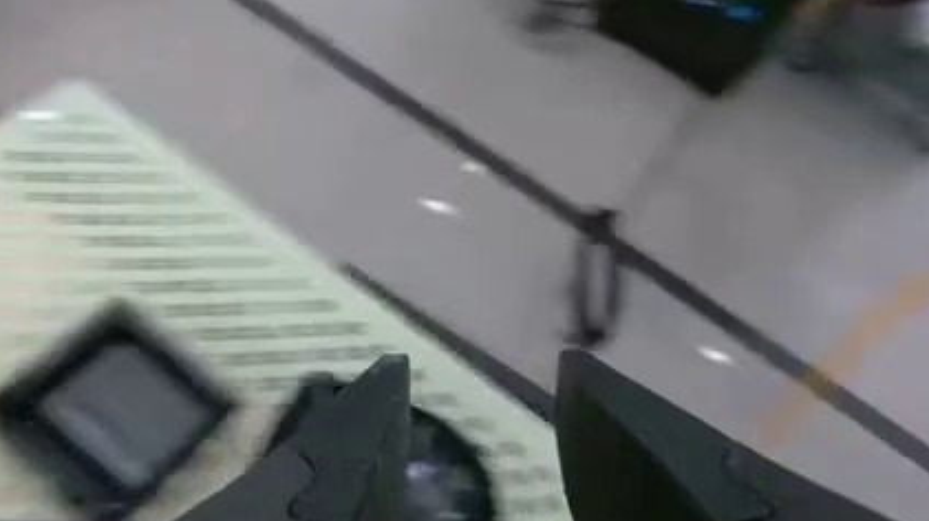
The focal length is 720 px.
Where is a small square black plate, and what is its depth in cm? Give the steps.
Pixel: (107, 411)
Opposite edges: (48, 352), (173, 471)
Span in pixels = sqrt((173 - 48)**2 + (471 - 352)**2) = 173 px
Actual span ~ 6.0 cm
Distance = focal length * actual span / span in pixels = 720 * 6.0 / 173 = 25.0 cm
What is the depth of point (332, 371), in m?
0.280
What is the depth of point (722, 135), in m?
2.102
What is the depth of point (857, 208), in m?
2.041
